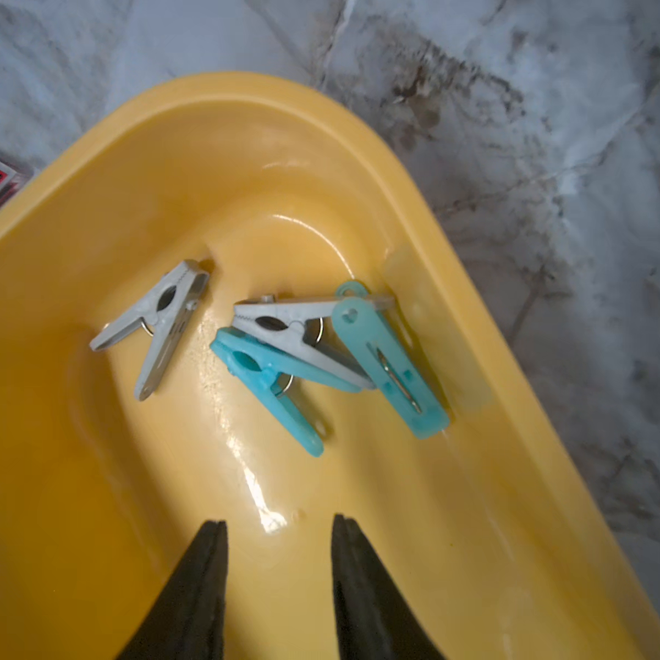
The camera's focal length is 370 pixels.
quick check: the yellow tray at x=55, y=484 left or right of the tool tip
With the gripper as reference, the yellow tray at x=55, y=484 sits to the left.
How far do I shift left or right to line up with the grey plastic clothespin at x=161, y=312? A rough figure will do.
Seen from the wrist camera, the grey plastic clothespin at x=161, y=312 is offset from the fingertips by 5 cm left.
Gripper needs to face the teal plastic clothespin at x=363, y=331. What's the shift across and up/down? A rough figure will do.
To point right at the teal plastic clothespin at x=363, y=331, I need to shift 2 cm right and 4 cm up.
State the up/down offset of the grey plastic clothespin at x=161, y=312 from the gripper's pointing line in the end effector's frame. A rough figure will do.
On the wrist cam picture, the grey plastic clothespin at x=161, y=312 is away from where the fingers aim, vertically, by 3 cm up.
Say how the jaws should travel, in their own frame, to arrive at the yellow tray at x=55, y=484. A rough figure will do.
In the gripper frame, the offset from the fingertips to the yellow tray at x=55, y=484 is 9 cm left, 3 cm down and 4 cm forward.
